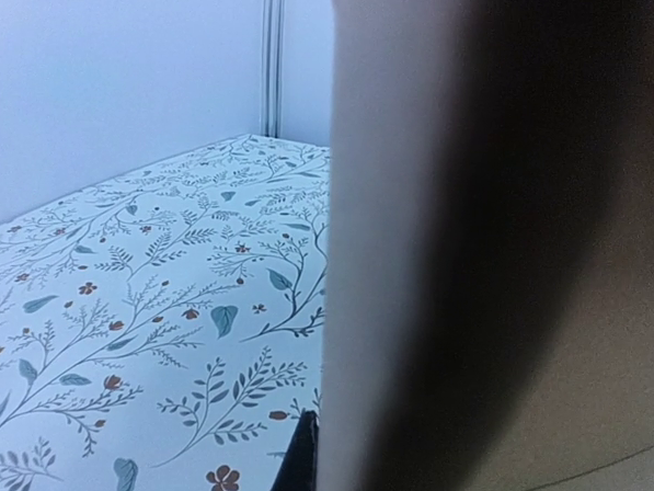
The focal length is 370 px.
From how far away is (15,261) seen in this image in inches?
11.12

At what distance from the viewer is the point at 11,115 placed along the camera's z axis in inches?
12.63

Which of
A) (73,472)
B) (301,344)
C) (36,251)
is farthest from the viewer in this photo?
(36,251)

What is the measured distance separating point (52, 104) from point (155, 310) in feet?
1.122

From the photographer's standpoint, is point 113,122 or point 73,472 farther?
point 113,122

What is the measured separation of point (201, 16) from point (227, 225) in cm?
41.2

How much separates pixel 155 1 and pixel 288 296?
49.4cm

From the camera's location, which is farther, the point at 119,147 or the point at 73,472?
the point at 119,147

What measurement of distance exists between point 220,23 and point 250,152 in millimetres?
251

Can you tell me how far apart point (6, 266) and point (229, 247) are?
0.765 ft

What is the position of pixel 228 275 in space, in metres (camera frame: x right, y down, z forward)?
(-0.080, 0.025, 0.296)

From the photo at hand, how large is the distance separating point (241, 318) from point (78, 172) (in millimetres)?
371

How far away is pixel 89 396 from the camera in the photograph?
17.7 centimetres

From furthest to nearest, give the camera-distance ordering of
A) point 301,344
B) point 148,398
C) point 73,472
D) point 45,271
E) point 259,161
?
point 259,161 > point 45,271 > point 301,344 > point 148,398 > point 73,472

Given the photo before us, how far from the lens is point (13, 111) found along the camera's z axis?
1.055ft

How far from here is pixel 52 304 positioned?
0.785 feet

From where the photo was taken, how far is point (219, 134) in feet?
2.185

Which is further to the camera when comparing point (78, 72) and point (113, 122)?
point (113, 122)

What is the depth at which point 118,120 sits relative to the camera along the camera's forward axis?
1.536 feet

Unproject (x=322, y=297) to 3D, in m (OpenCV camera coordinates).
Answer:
(-0.003, 0.039, 0.279)

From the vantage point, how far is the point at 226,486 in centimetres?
14.6

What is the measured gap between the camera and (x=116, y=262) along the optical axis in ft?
0.981

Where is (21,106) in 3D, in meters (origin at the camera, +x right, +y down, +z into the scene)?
(-0.375, -0.166, 0.329)
